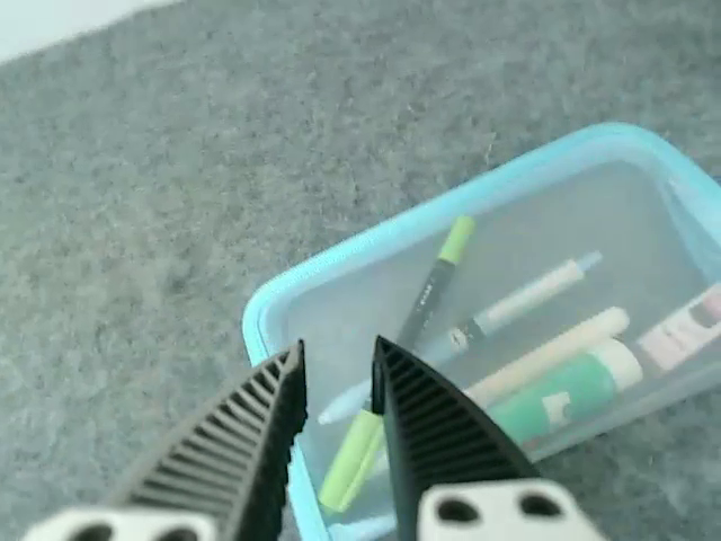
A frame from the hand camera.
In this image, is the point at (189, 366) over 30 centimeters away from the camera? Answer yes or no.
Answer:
no
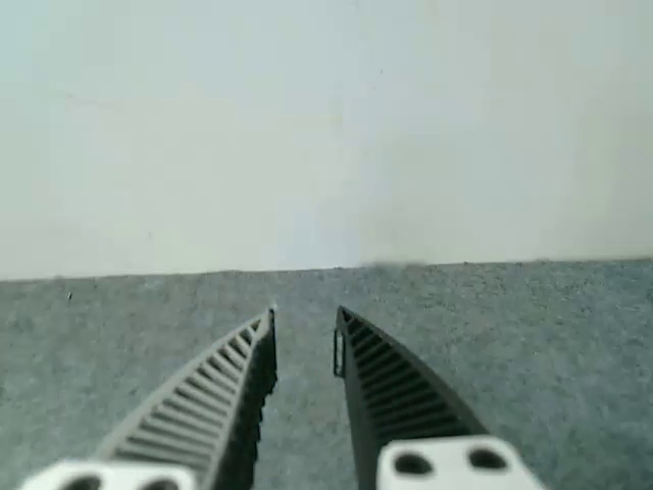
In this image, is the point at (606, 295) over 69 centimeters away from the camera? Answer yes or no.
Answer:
no
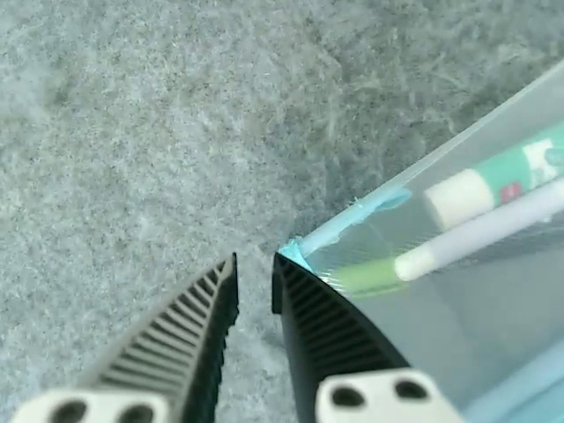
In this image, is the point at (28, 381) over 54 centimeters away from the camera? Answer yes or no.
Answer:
no
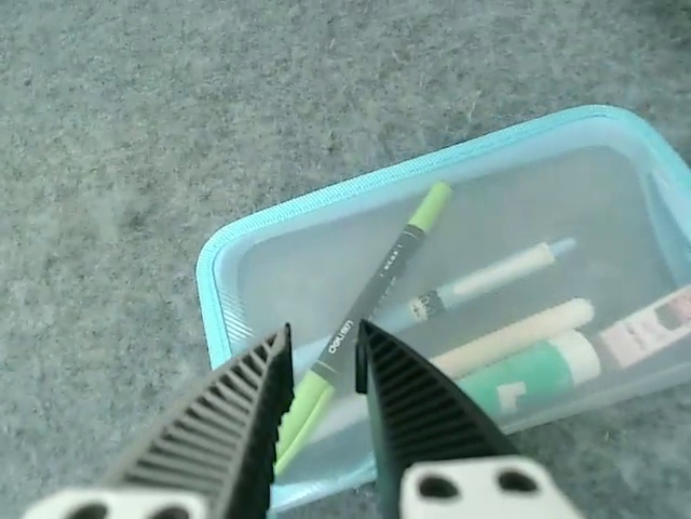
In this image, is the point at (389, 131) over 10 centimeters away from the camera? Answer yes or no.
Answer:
yes
